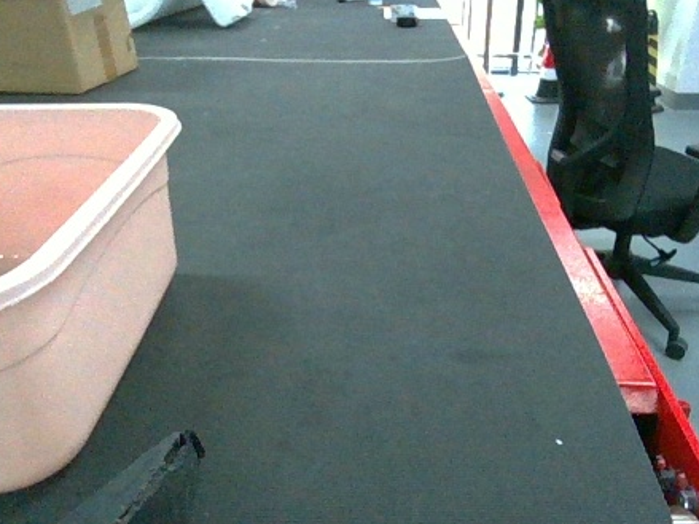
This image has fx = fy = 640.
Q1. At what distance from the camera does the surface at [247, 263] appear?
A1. It's about 63.4 cm away.

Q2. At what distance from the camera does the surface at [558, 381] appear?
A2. It's about 45.3 cm away.

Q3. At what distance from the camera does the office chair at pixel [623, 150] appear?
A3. It's about 166.8 cm away.

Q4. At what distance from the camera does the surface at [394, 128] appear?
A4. It's about 103.5 cm away.

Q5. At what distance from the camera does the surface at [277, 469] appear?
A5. It's about 38.9 cm away.

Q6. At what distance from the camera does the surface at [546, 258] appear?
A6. It's about 63.2 cm away.

